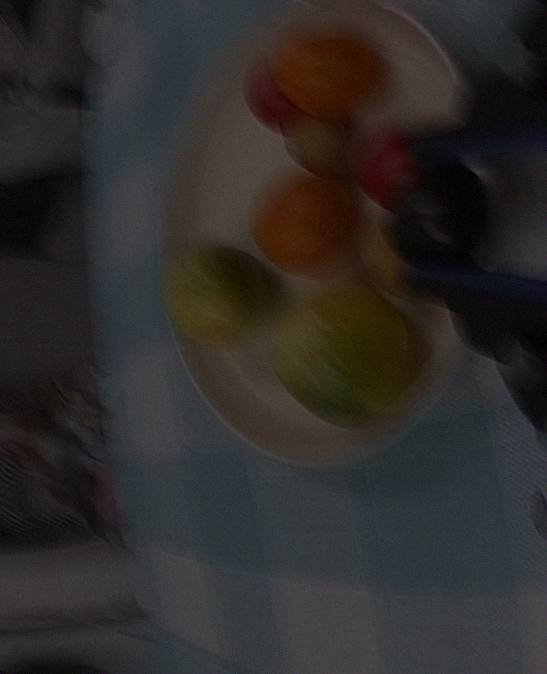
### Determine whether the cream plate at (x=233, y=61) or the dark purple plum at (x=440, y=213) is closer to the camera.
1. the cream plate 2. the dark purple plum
2.

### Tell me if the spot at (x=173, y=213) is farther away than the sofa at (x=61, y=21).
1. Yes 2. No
2.

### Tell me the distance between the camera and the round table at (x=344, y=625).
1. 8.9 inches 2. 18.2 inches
1.

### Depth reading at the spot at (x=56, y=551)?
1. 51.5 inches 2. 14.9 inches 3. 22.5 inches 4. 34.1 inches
1.

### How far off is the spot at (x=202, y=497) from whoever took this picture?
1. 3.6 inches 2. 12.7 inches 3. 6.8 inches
2.

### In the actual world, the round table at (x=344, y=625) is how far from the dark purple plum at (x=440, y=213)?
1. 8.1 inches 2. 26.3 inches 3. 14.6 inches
1.

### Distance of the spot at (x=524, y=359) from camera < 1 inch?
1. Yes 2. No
2.

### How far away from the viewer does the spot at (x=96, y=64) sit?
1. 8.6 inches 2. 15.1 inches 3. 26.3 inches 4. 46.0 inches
4.

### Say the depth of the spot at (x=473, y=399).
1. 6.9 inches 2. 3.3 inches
1.

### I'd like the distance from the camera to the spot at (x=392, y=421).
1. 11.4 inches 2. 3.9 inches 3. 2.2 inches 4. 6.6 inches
4.

